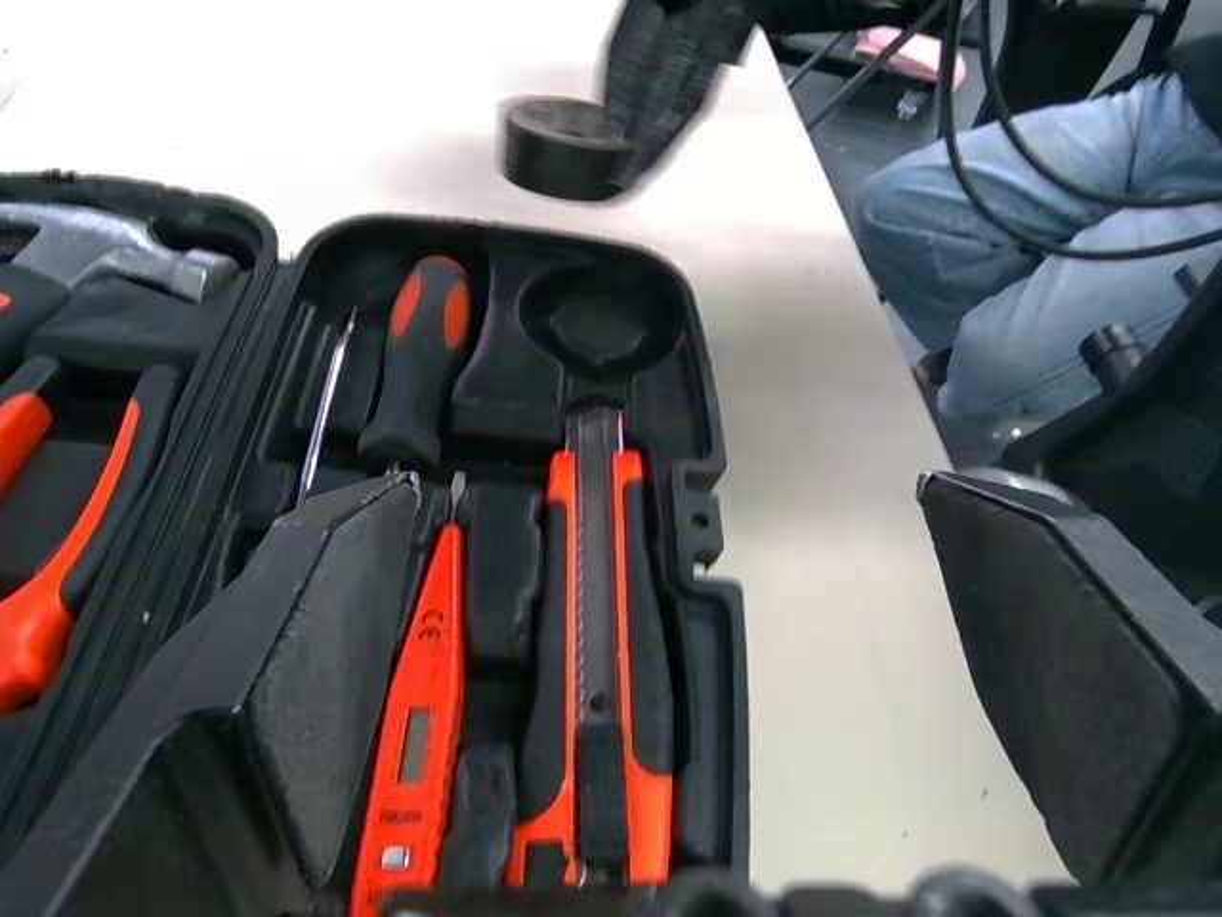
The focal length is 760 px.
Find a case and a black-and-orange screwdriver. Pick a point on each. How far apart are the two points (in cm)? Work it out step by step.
Case: at (176, 744), depth ≈ 5.5 cm
Black-and-orange screwdriver: at (596, 772), depth ≈ 17.6 cm
Gap across the image ≈ 6.0 cm
Depth gap = 17.6 - 5.5 = 12.1 cm
Straight-line distance = sqrt(gap across the image^2 + depth gap^2) = sqrt(6.0^2 + 12.1^2) = 13.5 cm
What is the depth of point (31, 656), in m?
0.170
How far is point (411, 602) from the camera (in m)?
0.197
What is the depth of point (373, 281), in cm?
26.7
